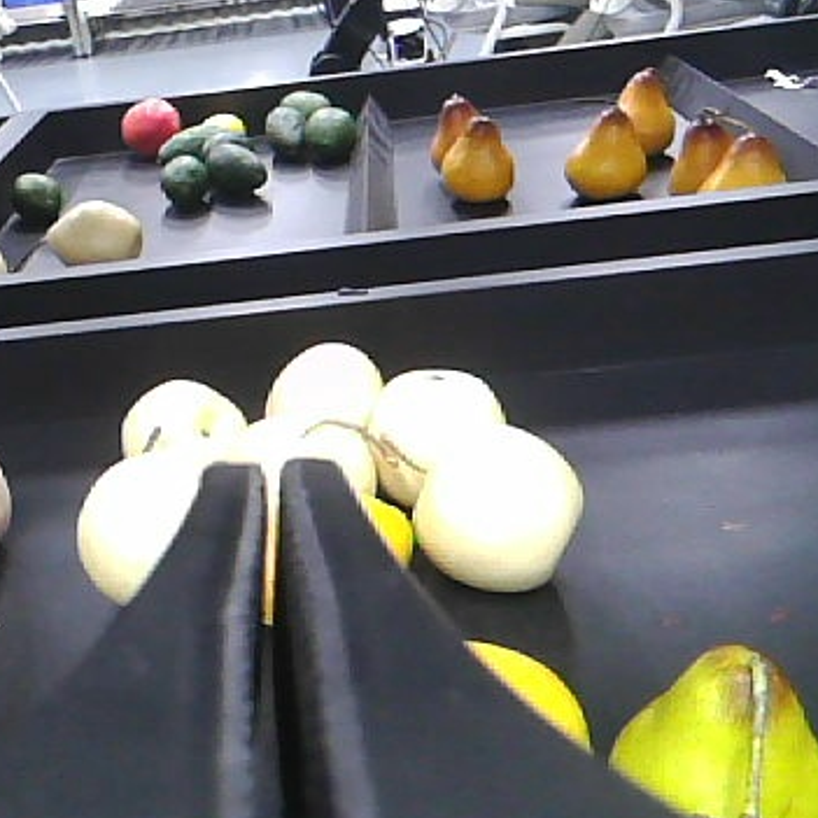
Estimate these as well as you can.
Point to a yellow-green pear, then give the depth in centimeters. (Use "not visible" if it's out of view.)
(x=723, y=744), 38.4 cm

